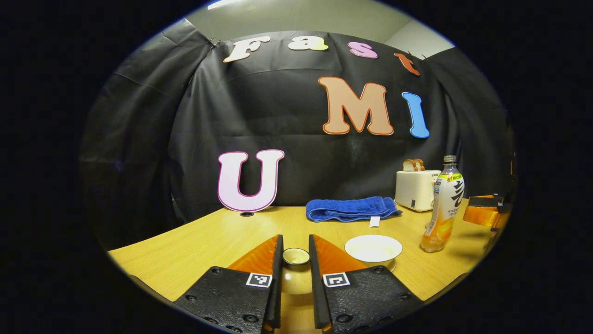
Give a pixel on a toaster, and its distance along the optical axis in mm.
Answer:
[416,189], 403 mm

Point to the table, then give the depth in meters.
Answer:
[194,246], 0.226 meters

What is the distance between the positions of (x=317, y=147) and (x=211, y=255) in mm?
570

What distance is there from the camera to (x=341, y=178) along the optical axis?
63.3 cm

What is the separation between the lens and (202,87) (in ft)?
1.79

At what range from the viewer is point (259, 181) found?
0.64 m

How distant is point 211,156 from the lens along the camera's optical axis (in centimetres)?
59.3

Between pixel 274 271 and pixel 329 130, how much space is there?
60.3cm

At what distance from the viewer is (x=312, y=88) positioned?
1.935ft

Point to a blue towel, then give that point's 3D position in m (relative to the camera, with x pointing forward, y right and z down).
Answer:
(350, 208), at (0.473, 0.191, 0.153)

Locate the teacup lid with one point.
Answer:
(296,257)

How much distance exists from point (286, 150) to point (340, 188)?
304 mm

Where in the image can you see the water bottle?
(443, 208)

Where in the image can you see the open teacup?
(373, 248)

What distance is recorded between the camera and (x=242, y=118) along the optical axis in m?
0.63

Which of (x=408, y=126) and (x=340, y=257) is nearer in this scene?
(x=340, y=257)

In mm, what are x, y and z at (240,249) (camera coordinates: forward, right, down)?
(253, -115, 189)

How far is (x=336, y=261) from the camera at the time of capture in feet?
0.30

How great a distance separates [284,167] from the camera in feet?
2.10

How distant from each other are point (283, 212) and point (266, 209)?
8.4 cm

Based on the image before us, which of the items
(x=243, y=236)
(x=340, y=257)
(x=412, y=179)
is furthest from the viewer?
(x=412, y=179)

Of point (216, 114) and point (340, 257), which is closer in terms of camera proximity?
point (340, 257)

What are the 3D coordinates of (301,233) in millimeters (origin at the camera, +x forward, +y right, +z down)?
(360, 16, 189)
